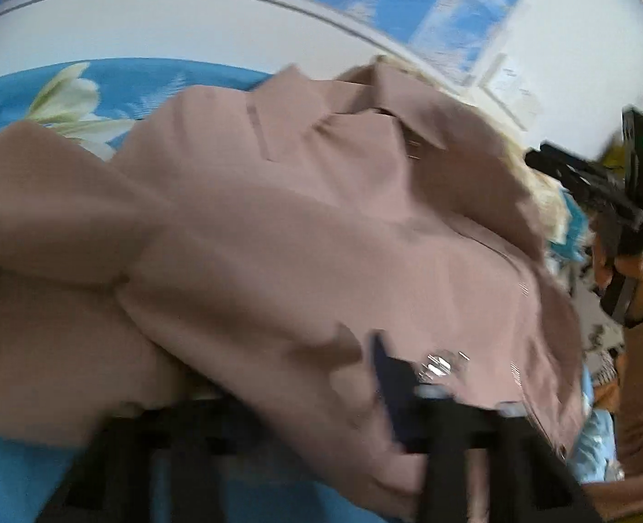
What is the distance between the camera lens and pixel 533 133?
1.672 ft

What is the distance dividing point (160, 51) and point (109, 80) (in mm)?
67

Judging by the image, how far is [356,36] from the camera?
27.3 centimetres

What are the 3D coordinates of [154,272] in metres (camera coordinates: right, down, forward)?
(-0.068, 0.004, 0.101)

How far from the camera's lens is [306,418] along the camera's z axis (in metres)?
0.089

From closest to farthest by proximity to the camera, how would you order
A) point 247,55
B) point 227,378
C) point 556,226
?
1. point 227,378
2. point 247,55
3. point 556,226

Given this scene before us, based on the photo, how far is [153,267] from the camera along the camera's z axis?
10.1cm

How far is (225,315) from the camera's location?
0.103 metres

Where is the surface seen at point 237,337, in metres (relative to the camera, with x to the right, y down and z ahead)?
(-0.032, 0.029, 0.103)

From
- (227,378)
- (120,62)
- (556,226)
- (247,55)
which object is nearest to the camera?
(227,378)

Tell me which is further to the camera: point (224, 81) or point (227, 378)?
point (224, 81)

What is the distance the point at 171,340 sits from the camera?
9.7cm

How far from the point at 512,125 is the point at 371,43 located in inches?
16.06

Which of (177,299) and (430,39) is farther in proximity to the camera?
(430,39)

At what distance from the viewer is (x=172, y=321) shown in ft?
0.327

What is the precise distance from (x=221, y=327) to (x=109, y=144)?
19.5cm

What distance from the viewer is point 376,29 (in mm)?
269

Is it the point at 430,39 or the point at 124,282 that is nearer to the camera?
the point at 124,282

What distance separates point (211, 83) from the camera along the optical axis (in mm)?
258

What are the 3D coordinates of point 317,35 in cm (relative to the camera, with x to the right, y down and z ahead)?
(-0.3, -27.3, 26.3)

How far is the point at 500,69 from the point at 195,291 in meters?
0.568

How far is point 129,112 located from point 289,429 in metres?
0.341

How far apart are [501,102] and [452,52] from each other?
0.612ft
